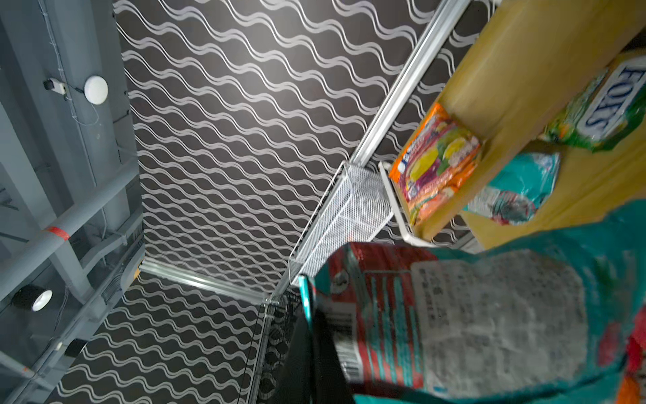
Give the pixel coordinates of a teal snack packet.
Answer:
(490,315)

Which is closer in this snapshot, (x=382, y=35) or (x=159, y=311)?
(x=382, y=35)

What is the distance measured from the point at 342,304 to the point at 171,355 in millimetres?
945

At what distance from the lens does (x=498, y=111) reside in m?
0.267

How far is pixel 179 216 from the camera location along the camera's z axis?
0.774 m

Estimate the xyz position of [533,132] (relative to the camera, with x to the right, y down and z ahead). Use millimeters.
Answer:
(223, -60, 226)

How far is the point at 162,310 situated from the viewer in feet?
2.720

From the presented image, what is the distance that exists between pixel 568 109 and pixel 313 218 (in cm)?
55.5

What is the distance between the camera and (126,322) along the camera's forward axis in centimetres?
76.7

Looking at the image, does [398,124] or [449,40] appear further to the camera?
[398,124]

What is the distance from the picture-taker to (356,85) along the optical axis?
1.479ft

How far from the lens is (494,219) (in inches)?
14.84

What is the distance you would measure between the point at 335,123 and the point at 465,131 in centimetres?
27.9

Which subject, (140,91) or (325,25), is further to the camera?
(140,91)

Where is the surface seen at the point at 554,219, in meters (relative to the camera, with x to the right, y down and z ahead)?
(0.349, 0.030, 0.324)

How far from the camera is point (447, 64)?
412mm

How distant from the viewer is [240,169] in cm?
62.4

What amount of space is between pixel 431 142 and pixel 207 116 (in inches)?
18.99
